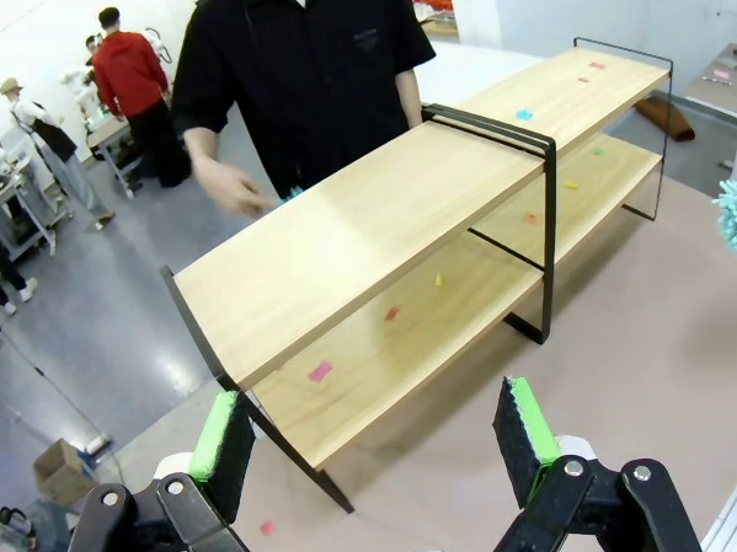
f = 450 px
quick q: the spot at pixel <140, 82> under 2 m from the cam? no
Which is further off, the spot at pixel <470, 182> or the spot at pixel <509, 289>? spot at pixel <509, 289>
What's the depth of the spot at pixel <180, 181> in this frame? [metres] 3.50
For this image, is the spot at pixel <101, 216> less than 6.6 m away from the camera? yes
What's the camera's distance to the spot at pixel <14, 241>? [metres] 3.23
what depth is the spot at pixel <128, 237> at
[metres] 3.13
